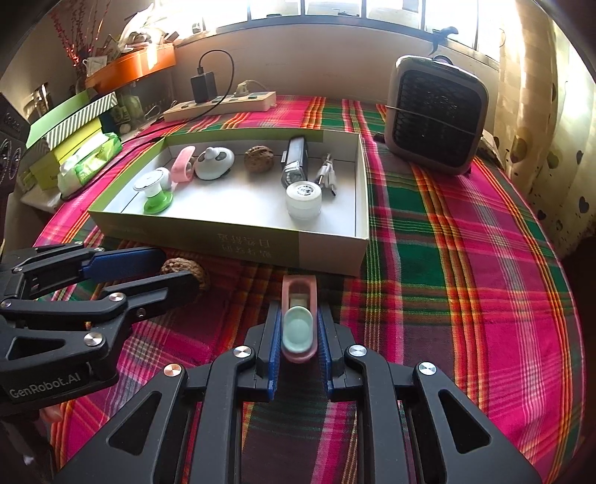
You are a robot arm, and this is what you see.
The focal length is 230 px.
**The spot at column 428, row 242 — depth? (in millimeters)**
Around 160 mm

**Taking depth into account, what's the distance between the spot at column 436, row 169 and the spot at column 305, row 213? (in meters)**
Around 0.184 m

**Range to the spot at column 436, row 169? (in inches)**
Around 8.9 in

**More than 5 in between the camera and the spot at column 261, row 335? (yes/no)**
No

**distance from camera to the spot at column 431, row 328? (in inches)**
Around 4.6 in

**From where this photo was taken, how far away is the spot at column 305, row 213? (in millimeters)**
Around 170 mm

